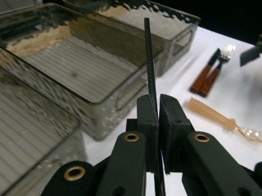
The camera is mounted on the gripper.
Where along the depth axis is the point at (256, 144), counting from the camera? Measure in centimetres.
Around 25.4 centimetres.

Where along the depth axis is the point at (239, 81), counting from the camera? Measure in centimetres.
Around 35.3 centimetres.

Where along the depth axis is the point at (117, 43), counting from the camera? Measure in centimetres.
Around 32.7 centimetres.

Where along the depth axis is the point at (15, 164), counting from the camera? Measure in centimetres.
Around 21.1 centimetres.

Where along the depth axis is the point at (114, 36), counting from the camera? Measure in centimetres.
Around 32.0 centimetres.

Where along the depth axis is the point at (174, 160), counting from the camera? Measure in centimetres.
Around 7.9 centimetres.

